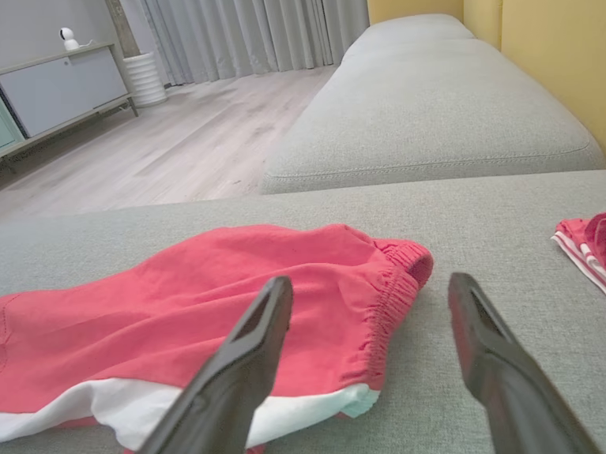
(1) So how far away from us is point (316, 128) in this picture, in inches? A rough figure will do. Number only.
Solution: 29
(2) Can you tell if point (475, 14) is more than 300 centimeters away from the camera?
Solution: no
